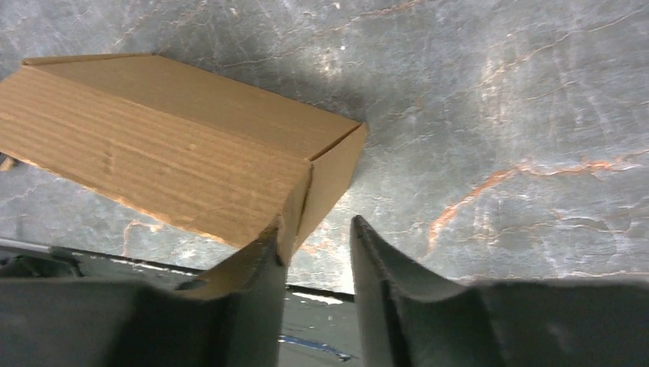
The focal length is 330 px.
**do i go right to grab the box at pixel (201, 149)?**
No.

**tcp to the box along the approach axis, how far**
Approximately 31 millimeters.

